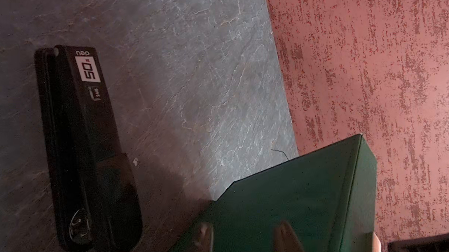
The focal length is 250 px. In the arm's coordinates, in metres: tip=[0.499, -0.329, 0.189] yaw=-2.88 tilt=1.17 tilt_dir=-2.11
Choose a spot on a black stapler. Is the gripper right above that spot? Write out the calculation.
Black stapler: pixel (95, 200)
Going straight down, the gripper lands at: (37, 197)
Offset right in the picture: about 0.015 m
Offset up in the picture: about -0.001 m
Picture right, in the arm's axes = (cos(yaw), sin(yaw)) = (cos(-2.88), sin(-2.88)) = (-0.966, -0.259)
Picture up, in the arm's axes = (-sin(yaw), cos(yaw)) = (0.259, -0.966)
Move = offset right * picture right + offset up * picture up = 0.015 * (-0.966, -0.259) + (-0.001) * (0.259, -0.966) = (-0.015, -0.003) m
New position = tip + move = (0.499, -0.329) + (-0.015, -0.003) = (0.484, -0.332) m
Distance to move = sqrt((-0.015)^2 + (-0.003)^2) = 0.015 m
Lined up (within 0.02 m)? 0.015 < 0.02, so yes
